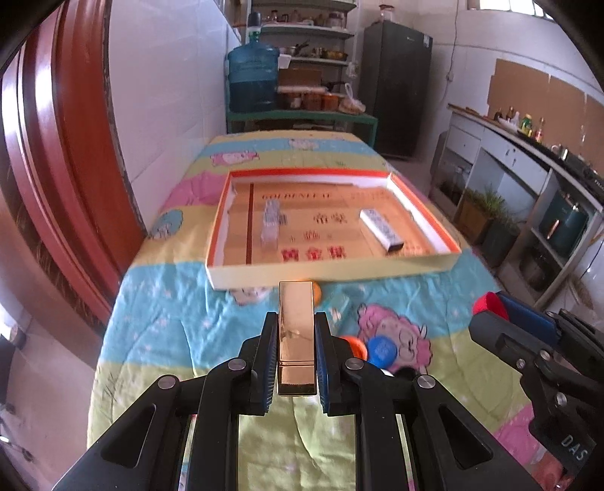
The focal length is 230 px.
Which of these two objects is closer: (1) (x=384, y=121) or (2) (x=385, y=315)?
(2) (x=385, y=315)

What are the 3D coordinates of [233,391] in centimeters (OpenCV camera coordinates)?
(-2.2, 4.5, 6.8)

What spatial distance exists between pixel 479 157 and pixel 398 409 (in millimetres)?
1562

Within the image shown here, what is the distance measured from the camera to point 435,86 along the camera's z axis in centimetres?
157.9

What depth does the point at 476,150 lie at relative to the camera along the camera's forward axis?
3.230 feet

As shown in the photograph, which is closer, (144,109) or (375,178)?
(144,109)

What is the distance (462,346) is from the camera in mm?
186

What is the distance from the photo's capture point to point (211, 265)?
0.22m

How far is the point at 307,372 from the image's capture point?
0.336ft

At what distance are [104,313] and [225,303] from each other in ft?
0.88

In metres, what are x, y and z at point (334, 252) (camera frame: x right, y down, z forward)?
(0.044, -0.007, 0.276)

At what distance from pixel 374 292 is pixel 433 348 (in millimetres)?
87

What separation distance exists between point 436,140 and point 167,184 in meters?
2.46

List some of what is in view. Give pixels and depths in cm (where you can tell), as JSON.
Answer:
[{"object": "shallow cardboard box", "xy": [332, 271], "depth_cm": 22.9}, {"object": "shiny gold rectangular bar", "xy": [296, 332], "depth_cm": 11.3}, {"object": "water jug", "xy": [252, 77]}, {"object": "clear plastic case", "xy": [271, 223]}, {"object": "white remote-like block", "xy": [381, 229], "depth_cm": 29.6}]

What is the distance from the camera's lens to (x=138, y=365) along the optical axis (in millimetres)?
159

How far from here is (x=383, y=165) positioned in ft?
1.73

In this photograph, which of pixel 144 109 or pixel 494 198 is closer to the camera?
pixel 144 109

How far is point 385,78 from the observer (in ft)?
5.08
